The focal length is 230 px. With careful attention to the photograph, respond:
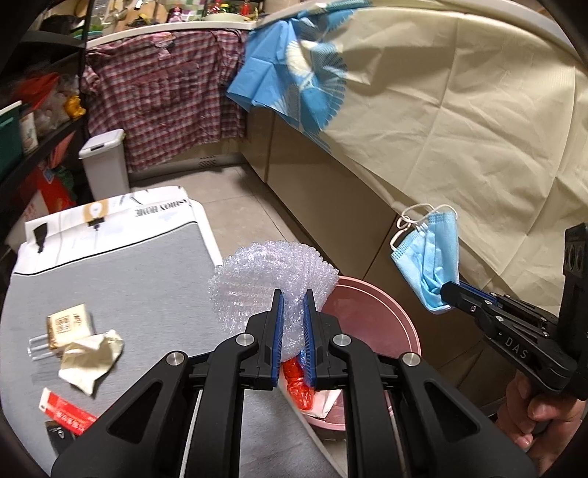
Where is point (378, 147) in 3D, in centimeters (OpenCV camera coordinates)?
(14.2, -15.7, 34.4)

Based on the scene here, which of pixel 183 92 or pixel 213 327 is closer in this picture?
pixel 213 327

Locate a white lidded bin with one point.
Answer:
(104,165)

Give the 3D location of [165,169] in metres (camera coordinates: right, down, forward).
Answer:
(-0.674, -0.368, 1.005)

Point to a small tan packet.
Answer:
[70, 324]

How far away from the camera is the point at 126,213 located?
1.098ft

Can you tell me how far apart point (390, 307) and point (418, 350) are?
0.094m

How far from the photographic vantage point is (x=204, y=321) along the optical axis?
0.771 ft

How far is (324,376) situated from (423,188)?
31.4 centimetres

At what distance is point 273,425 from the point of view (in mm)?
158

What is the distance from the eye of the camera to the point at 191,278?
0.902 ft

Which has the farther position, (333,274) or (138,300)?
(138,300)

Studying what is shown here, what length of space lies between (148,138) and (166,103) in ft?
0.599

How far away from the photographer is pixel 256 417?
16.4 cm

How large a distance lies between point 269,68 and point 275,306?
30.84 inches

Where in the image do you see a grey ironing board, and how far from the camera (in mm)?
[128, 279], 256 mm

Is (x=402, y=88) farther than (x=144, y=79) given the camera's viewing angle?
No

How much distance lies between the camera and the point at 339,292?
0.388 metres

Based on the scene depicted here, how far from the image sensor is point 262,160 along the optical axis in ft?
3.021

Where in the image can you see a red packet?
(62,411)

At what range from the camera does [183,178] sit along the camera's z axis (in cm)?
106.2

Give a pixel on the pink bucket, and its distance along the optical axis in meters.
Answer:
(374, 316), 0.381 meters

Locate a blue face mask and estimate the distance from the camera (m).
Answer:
[430, 257], 0.180 m
